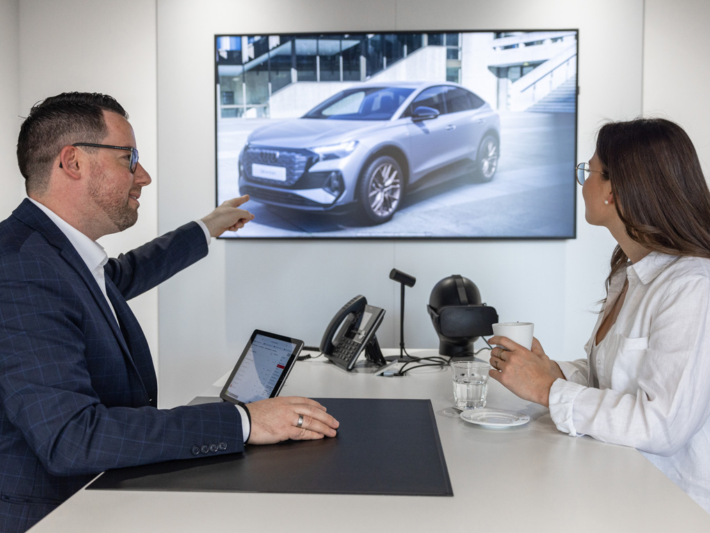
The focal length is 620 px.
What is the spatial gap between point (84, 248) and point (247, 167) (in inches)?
78.3

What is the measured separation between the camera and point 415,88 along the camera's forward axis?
11.0ft

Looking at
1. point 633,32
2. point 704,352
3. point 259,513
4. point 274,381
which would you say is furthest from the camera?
point 633,32

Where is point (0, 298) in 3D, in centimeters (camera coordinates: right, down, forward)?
(-68, 6, 117)

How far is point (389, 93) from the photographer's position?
3340 mm

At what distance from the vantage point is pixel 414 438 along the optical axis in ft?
4.34

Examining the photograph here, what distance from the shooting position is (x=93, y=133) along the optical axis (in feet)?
4.95

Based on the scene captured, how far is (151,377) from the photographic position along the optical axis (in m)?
1.52

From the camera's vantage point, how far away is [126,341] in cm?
151

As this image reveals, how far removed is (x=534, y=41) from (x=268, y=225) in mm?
1733

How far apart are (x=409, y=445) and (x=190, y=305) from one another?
7.93 ft

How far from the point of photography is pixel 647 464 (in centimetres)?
118

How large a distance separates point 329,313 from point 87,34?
2075 millimetres

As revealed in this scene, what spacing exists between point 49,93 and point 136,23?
2.10 ft

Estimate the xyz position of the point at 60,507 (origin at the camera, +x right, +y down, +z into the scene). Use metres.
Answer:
(-0.46, 0.38, 0.96)

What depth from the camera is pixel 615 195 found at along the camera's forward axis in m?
1.53

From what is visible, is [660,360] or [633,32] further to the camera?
[633,32]

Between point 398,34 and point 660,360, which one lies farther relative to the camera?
point 398,34

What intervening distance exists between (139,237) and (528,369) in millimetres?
2585

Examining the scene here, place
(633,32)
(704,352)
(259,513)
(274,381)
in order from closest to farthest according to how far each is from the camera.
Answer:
(259,513) → (704,352) → (274,381) → (633,32)

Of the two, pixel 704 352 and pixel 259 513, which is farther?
pixel 704 352

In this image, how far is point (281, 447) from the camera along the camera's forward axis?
126cm

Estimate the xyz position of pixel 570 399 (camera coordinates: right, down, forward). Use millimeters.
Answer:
(467, 288, 1345)
